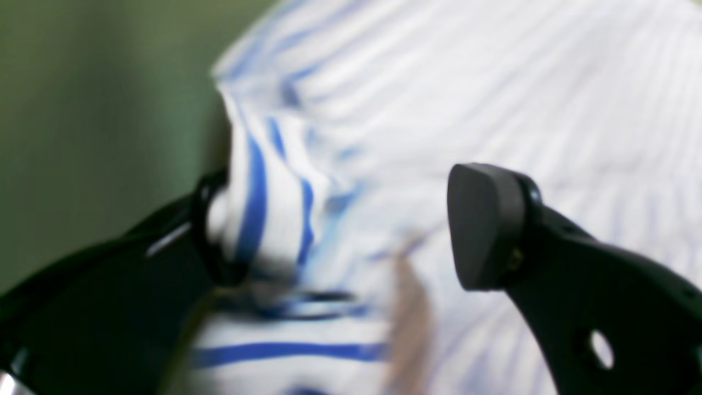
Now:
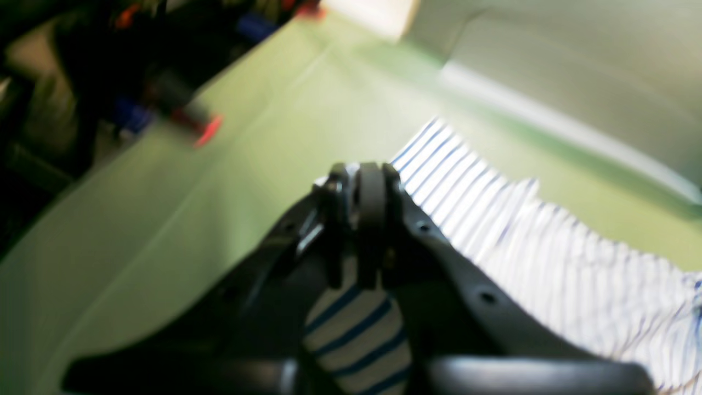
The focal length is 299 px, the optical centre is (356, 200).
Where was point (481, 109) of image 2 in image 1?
out of view
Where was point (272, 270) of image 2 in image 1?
on the gripper
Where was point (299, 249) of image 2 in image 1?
on the gripper
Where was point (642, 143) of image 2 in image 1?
out of view
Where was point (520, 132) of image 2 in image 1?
out of view
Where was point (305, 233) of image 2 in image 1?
on the gripper
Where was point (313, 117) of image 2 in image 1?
out of view
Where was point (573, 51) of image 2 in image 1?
out of view
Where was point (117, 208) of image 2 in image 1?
out of view
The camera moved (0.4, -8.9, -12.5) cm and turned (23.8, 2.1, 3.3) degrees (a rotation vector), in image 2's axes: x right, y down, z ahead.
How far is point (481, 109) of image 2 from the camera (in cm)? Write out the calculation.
Same point in image 1: out of view, so can't triangulate
Depth ≈ 54.3 cm
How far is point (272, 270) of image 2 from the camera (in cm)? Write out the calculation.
Same point in image 1: it moves with the camera, so can't triangulate
Depth ≈ 7.1 cm
